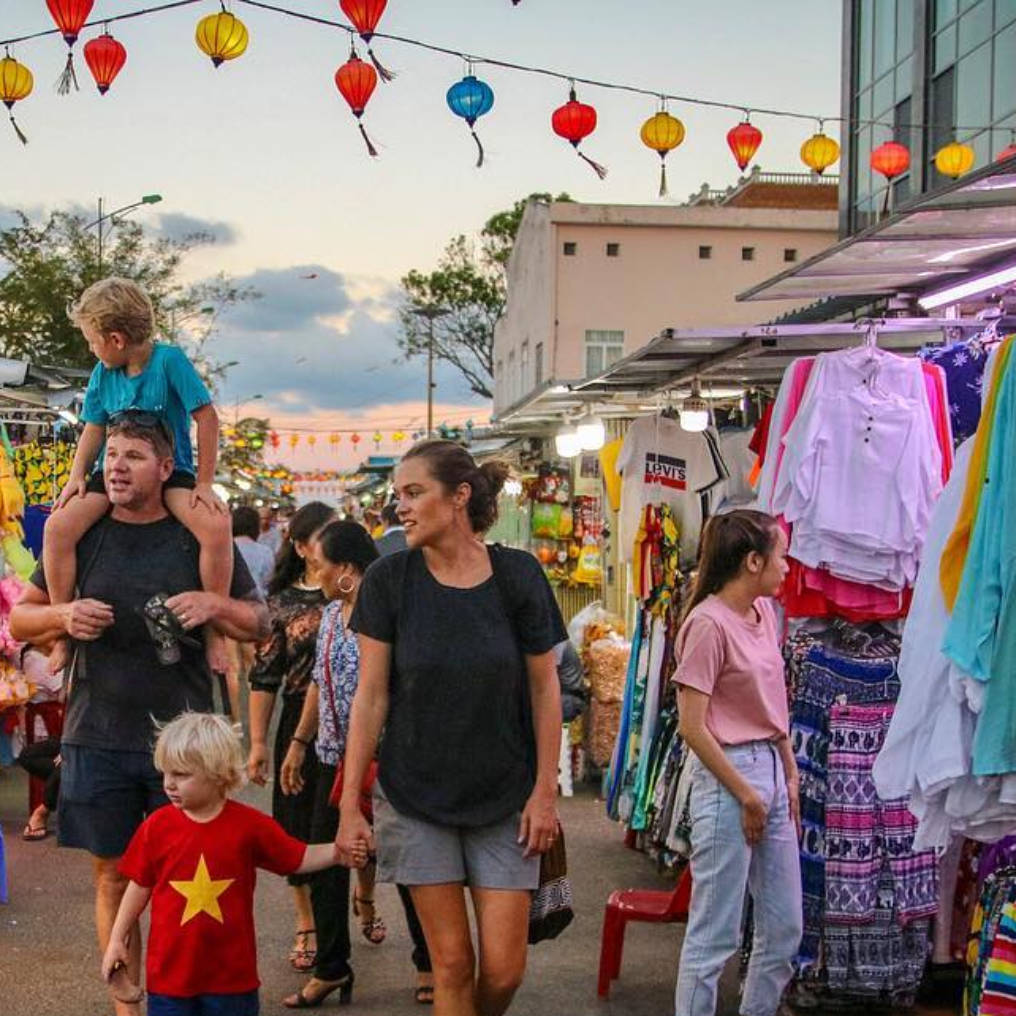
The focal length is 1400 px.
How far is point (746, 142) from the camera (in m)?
9.219
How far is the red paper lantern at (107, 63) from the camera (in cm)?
674.2
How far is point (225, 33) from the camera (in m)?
6.523
